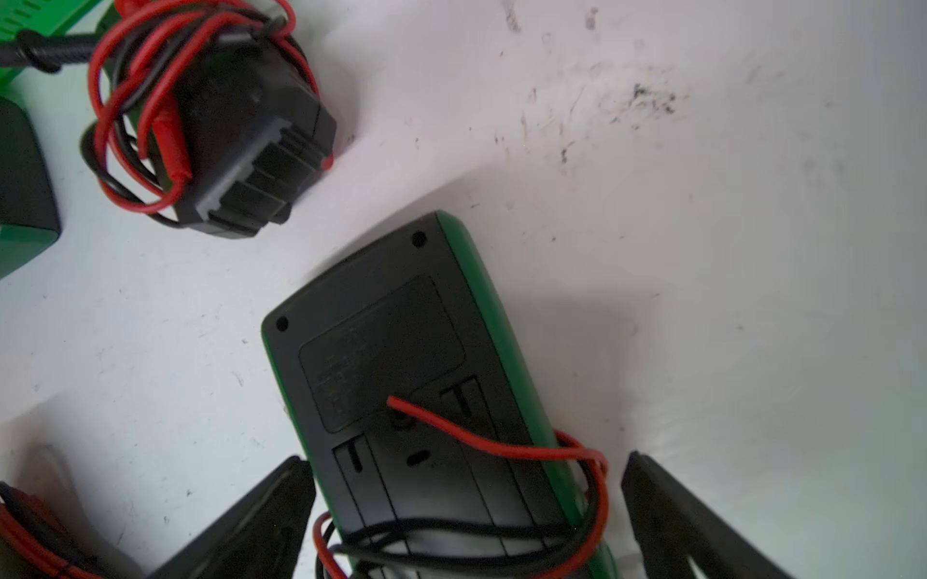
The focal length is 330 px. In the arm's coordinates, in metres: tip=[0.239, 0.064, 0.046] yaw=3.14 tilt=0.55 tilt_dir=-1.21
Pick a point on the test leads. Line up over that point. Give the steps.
Test leads: pixel (553, 454)
Where the gripper would land: (472, 458)
Gap right in the picture ≈ 0.025 m
Gap up in the picture ≈ 0.003 m
Picture right, in the arm's axes = (cos(yaw), sin(yaw)) = (cos(3.14), sin(3.14)) = (-1.000, 0.002)
Picture up, in the arm's axes = (-sin(yaw), cos(yaw)) = (-0.002, -1.000)
Move = gap right × picture right + gap up × picture up = 0.025 × (-1.000, 0.002) + 0.003 × (-0.002, -1.000) = (-0.025, -0.003) m
New position = tip + move = (0.239, 0.064) + (-0.025, -0.003) = (0.214, 0.061) m
Distance to move = √((-0.025)² + (-0.003)²) = 0.025 m
Lined up before the move (within 0.02 m)? 0.025 ≥ 0.02, so no
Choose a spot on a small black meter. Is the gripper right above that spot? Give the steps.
Small black meter: pixel (240, 139)
Where the gripper would land: (472, 458)
Gap right in the picture ≈ -0.078 m
Gap up in the picture ≈ 0.098 m
Picture right, in the arm's axes = (cos(yaw), sin(yaw)) = (cos(3.14), sin(3.14)) = (-1.000, 0.002)
Picture up, in the arm's axes = (-sin(yaw), cos(yaw)) = (-0.002, -1.000)
Move = gap right × picture right + gap up × picture up = -0.078 × (-1.000, 0.002) + 0.098 × (-0.002, -1.000) = (0.078, -0.098) m
New position = tip + move = (0.239, 0.064) + (0.078, -0.098) = (0.317, -0.034) m
Distance to move = √(0.078² + (-0.098)²) = 0.125 m
Lined up (within 0.02 m)? 0.125 ≥ 0.02, so no
